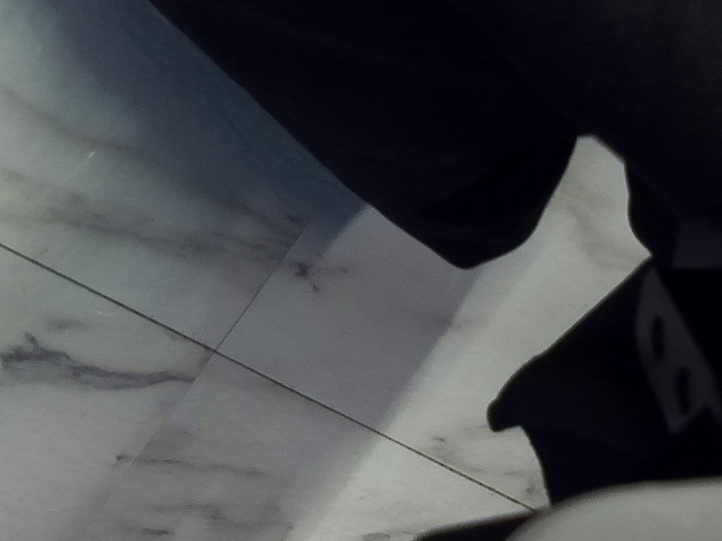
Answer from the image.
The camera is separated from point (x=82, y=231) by 313 mm.
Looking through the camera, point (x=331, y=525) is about 440 mm away.
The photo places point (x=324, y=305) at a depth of 381 mm.
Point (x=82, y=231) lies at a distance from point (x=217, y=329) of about 66 mm.
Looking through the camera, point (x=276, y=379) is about 385 mm away.
